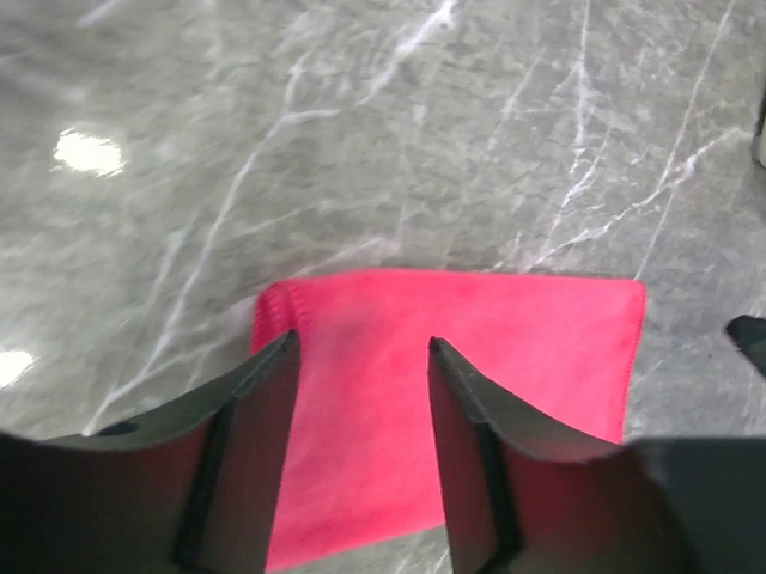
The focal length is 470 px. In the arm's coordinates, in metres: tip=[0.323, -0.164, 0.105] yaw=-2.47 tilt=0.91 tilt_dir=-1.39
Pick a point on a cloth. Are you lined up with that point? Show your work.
Cloth: pixel (554, 340)
Spot straight below the gripper: (287, 313)
Offset right in the image: about 0.184 m
Offset up in the image: about -0.032 m
Image right, in the arm's axes = (cos(yaw), sin(yaw)) = (cos(-2.47), sin(-2.47)) = (-0.783, -0.622)
Image up, in the arm's axes = (-sin(yaw), cos(yaw)) = (0.622, -0.783)
Move = offset right * image right + offset up * image up = 0.184 * (-0.783, -0.622) + (-0.032) * (0.622, -0.783) = (-0.164, -0.089) m
Target = tip + move = (0.323, -0.164) + (-0.164, -0.089) = (0.159, -0.253) m
Distance to move = sqrt((-0.164)^2 + (-0.089)^2) = 0.187 m
Lined up (within 0.02 m)? 0.187 >= 0.02, so no
